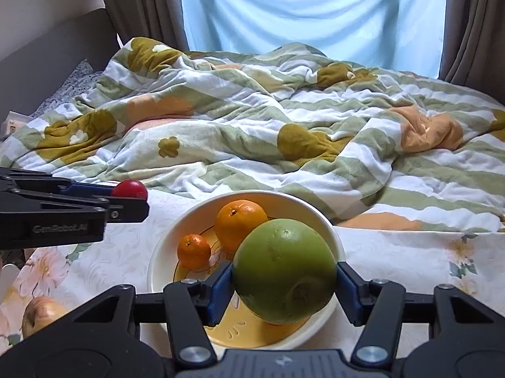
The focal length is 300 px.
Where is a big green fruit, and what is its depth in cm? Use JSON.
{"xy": [283, 265], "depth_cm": 11.5}
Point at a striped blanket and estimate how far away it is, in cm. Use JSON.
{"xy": [380, 149], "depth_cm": 65.8}
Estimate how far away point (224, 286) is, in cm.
11.2
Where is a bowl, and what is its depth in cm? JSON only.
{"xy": [241, 329], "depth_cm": 25.8}
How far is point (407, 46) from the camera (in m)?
1.175
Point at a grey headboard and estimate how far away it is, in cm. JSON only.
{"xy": [39, 67], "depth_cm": 92.2}
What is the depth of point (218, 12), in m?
1.310
